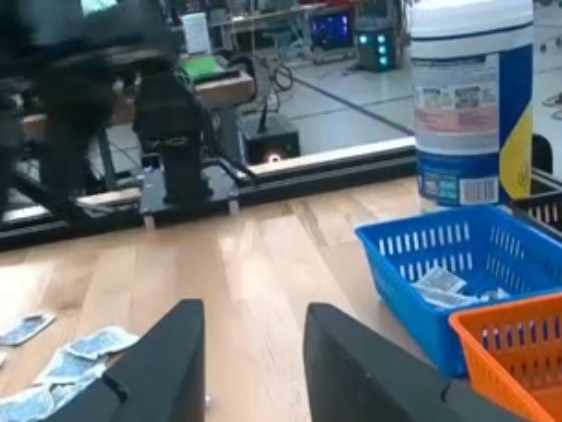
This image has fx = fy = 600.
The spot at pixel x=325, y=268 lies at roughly 22.8 inches from the camera.
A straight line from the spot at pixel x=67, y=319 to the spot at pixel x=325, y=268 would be 9.7 inches long.
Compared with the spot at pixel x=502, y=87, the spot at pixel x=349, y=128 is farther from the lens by 108.3 inches.
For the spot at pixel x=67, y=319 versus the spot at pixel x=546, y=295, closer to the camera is the spot at pixel x=546, y=295.
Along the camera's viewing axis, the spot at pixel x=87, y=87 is 13.2 inches out.
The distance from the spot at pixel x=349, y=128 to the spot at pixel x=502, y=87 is 109.3 inches.
